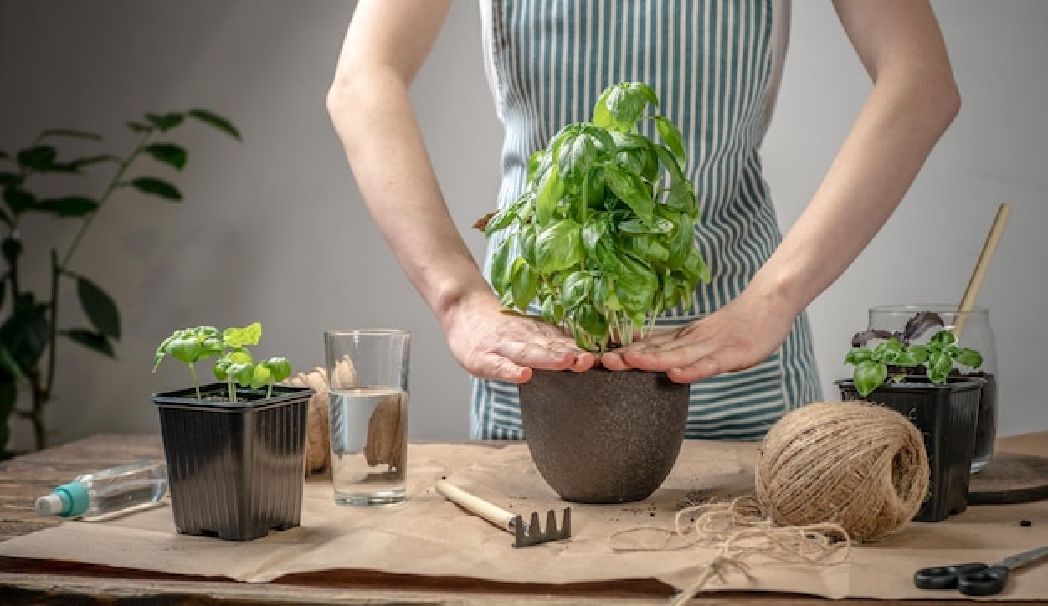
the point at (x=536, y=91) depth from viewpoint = 73.8 inches.
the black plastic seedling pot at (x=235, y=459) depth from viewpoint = 54.2 inches.
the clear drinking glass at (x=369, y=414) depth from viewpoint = 58.2 inches.
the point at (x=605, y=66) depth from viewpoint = 72.9 inches.
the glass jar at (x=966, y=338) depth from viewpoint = 60.9 inches.
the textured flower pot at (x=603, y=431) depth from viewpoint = 57.5 inches.
